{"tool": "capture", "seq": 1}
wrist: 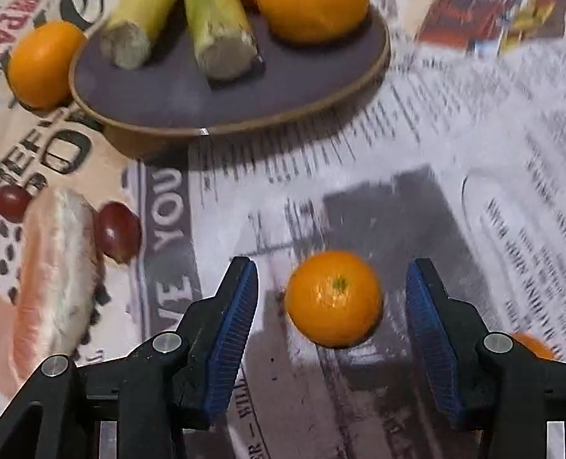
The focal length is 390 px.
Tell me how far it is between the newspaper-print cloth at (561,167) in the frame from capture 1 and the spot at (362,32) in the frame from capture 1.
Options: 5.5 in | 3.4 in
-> 5.5 in
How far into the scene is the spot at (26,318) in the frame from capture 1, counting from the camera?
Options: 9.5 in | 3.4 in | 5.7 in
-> 5.7 in
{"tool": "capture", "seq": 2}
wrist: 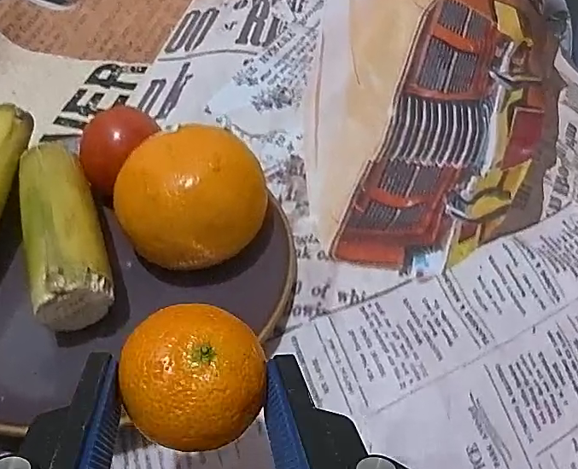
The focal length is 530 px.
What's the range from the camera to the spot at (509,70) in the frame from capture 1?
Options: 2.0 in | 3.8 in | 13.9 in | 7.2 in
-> 7.2 in
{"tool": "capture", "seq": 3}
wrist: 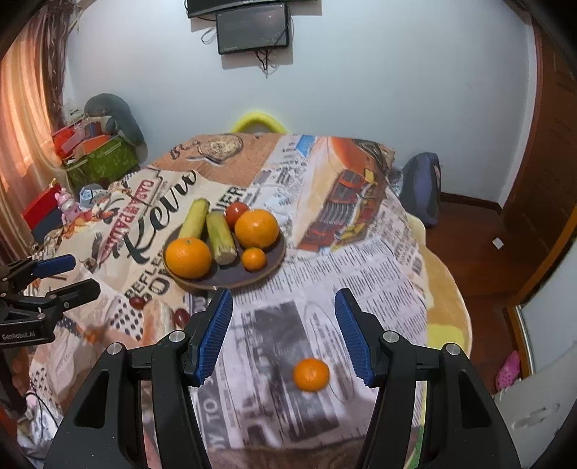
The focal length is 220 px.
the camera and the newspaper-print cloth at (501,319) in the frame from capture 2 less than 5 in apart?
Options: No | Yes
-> No
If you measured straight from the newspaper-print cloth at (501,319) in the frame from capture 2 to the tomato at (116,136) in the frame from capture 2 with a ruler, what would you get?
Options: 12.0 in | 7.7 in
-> 7.7 in
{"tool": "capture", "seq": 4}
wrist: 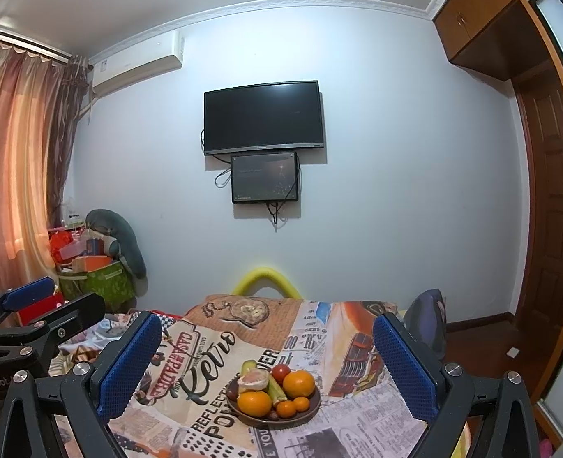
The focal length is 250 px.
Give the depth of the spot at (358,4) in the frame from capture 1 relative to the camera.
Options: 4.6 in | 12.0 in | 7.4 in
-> 7.4 in
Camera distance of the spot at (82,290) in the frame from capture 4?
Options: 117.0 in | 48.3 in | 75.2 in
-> 48.3 in
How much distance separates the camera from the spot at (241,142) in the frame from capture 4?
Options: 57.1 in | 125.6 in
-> 57.1 in
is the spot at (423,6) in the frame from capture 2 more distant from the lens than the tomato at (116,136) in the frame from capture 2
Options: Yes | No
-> Yes
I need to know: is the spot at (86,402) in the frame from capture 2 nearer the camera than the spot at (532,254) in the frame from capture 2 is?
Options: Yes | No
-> Yes
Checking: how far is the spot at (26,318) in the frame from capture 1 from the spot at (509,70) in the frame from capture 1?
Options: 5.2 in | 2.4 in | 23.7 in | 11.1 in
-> 11.1 in
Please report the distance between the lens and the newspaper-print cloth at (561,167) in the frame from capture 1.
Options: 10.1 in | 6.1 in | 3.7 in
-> 6.1 in
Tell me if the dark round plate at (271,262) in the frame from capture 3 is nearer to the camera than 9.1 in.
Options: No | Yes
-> No
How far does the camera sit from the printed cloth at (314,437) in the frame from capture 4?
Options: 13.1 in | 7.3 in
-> 13.1 in
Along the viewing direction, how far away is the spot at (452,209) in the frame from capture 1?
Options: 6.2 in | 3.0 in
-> 6.2 in
